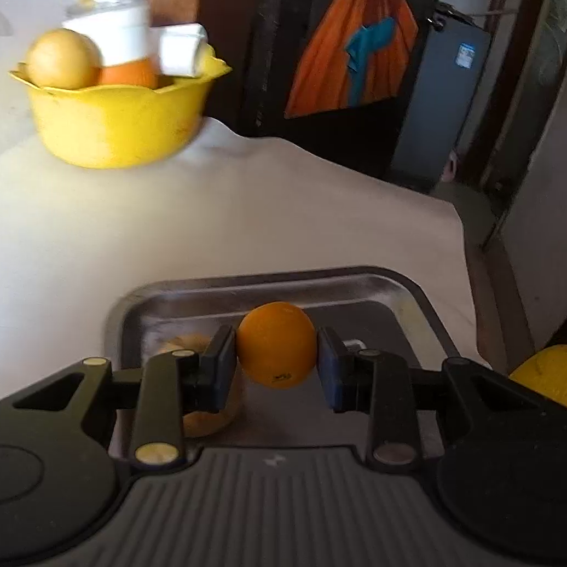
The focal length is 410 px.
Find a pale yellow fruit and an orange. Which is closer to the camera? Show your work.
Pale yellow fruit: at (60, 59), depth: about 25.6 cm
Orange: at (276, 343), depth: about 13.2 cm
Comparison: 13.2 < 25.6
Answer: orange
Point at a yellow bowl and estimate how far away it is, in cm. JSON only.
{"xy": [100, 126], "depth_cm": 30.4}
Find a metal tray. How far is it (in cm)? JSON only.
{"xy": [374, 306], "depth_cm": 26.7}
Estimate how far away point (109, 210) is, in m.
0.316
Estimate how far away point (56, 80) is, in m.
0.264
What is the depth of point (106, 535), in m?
0.041
